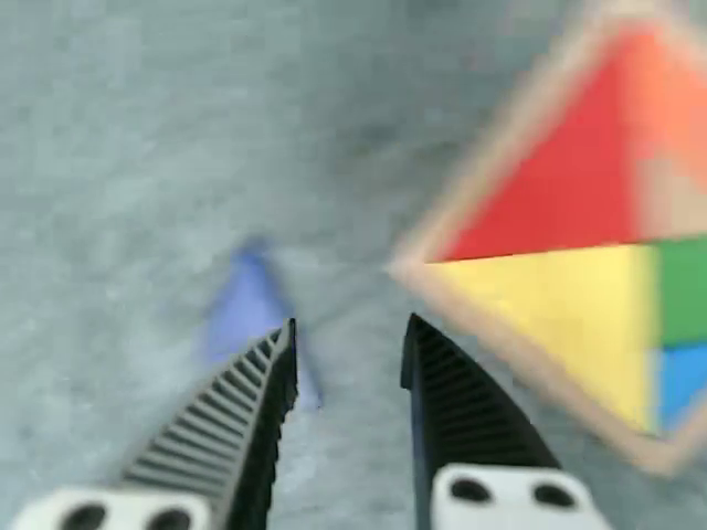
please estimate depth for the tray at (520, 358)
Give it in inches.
6.7 in.
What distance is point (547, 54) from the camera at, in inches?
6.4 in.
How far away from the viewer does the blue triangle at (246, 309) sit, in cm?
17.2 cm.
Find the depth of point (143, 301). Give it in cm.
18.3 cm.
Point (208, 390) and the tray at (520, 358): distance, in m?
0.114 m.
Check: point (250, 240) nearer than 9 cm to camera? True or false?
False.
